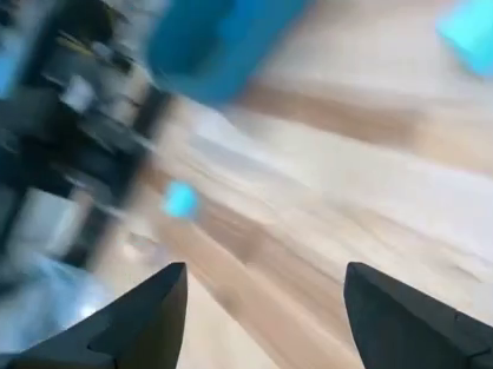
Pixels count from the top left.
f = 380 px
What is the distance that the fingertips are from the blue block near (182, 199) (millimetres)?
about 313 mm
